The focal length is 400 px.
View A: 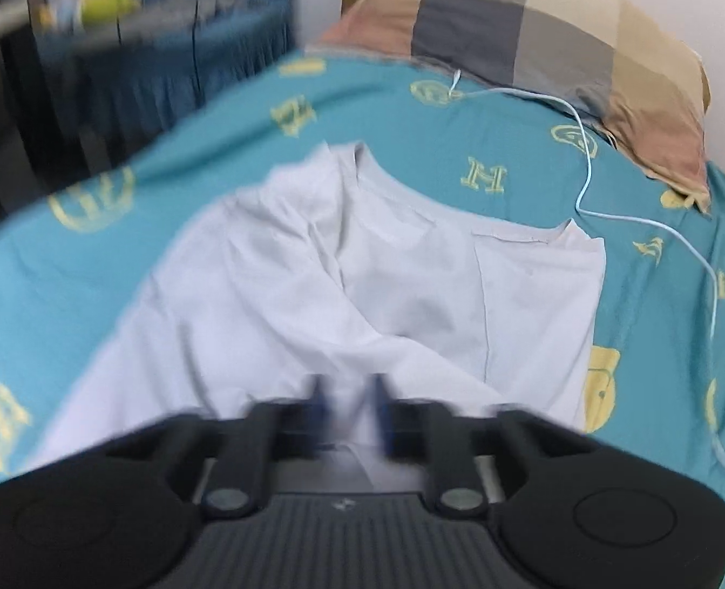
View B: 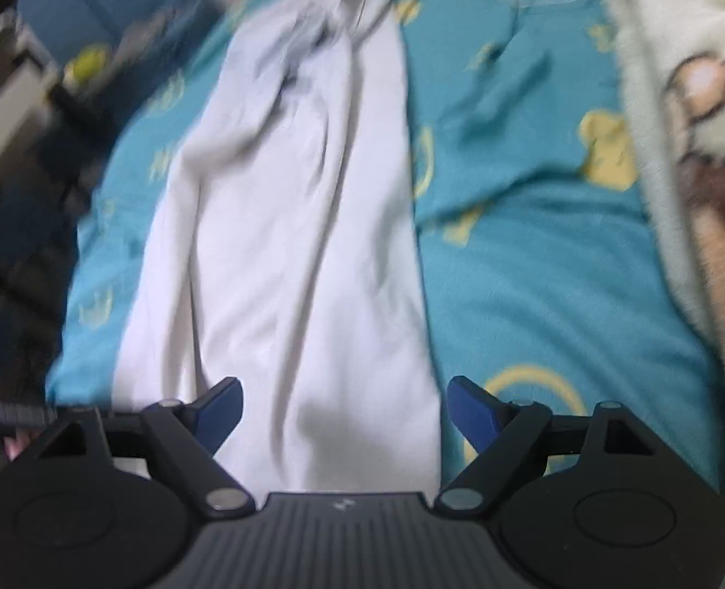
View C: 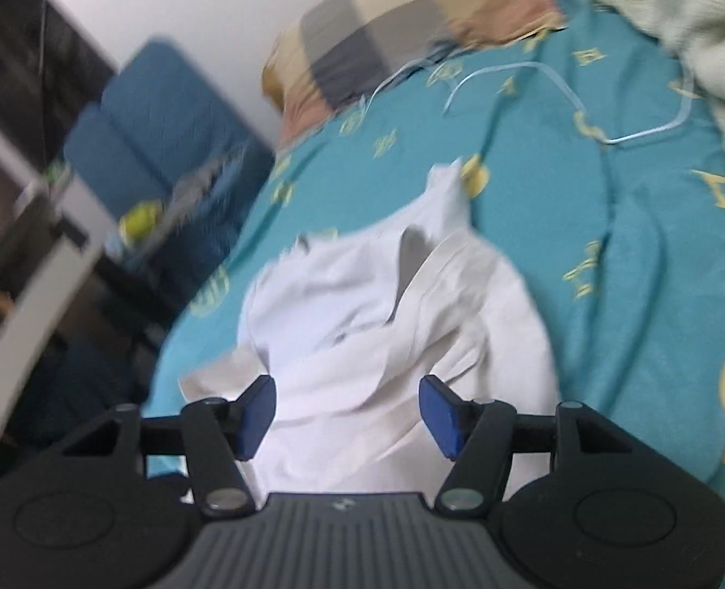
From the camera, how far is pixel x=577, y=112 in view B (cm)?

About 27.3 cm from the camera.

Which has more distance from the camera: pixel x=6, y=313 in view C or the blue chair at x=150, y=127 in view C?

It's the blue chair at x=150, y=127 in view C.

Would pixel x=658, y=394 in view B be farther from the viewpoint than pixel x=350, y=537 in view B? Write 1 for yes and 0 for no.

1

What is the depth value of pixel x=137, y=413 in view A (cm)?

I'd estimate 14.6 cm.

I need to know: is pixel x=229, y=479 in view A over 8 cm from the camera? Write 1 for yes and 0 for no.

0

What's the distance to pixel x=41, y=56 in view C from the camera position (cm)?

Maybe 102.4 cm.

